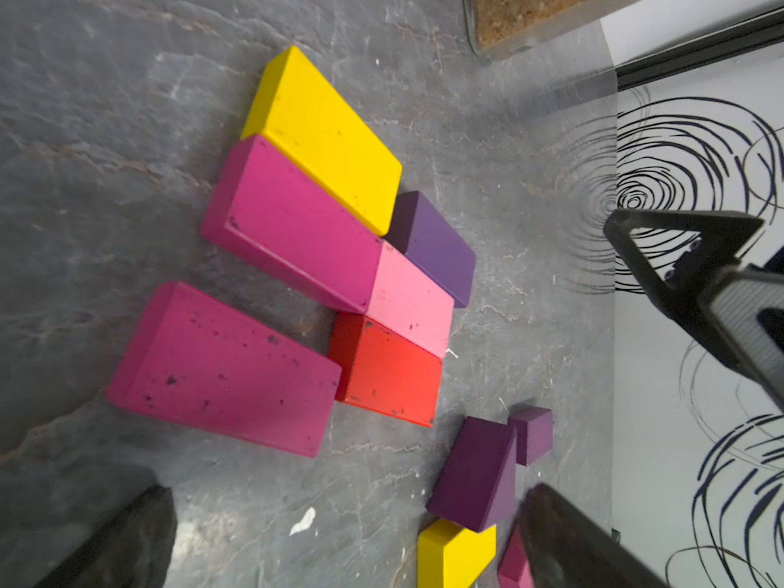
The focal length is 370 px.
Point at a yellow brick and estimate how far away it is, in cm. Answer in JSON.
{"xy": [302, 115], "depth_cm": 11.5}
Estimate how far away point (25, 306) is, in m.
0.078
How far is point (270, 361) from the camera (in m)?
0.105
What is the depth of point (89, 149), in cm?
8.6
